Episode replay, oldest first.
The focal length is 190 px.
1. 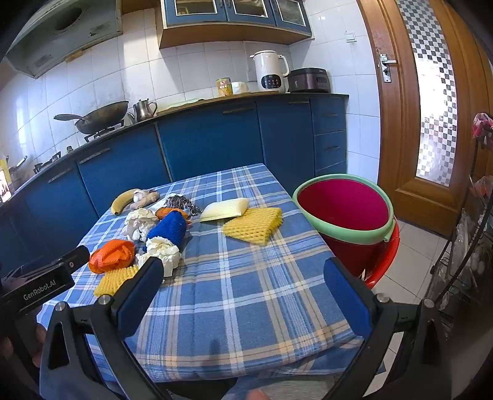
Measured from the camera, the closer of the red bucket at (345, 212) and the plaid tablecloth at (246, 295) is the plaid tablecloth.
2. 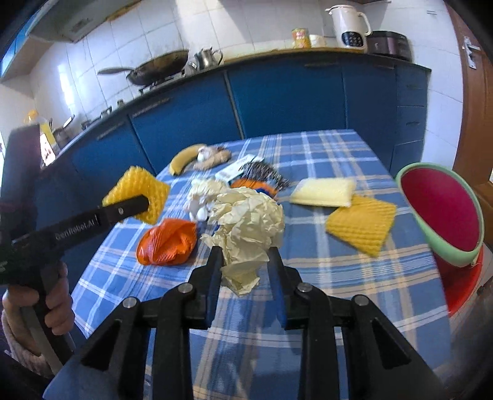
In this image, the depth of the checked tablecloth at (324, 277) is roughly 17.3 cm.
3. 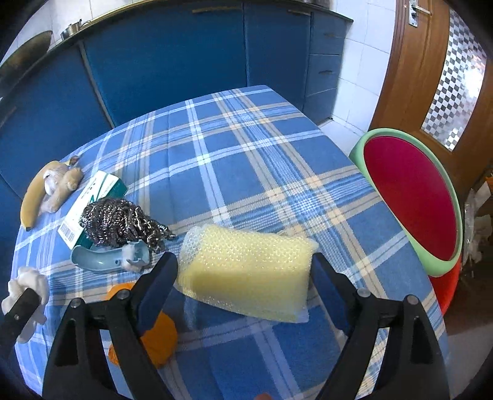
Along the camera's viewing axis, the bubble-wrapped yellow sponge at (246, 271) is 10.6 cm out.
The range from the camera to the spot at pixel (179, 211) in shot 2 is 32.8 cm.
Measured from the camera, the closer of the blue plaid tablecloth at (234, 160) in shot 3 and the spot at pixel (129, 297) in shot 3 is the spot at pixel (129, 297) in shot 3.
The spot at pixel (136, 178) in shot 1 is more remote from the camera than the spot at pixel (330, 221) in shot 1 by 16.2 cm.
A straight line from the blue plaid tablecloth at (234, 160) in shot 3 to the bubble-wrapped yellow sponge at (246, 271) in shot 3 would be 11.3 cm long.
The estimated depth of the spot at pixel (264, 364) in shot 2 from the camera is 12.0 cm.
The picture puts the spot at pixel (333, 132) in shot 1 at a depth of 114.3 cm.
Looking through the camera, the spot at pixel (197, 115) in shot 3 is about 24.8 cm away.
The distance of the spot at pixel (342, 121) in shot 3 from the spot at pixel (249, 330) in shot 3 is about 141.3 cm.
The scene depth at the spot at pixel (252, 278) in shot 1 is 22.3 cm.
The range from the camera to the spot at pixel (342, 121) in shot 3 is 113.7 cm.
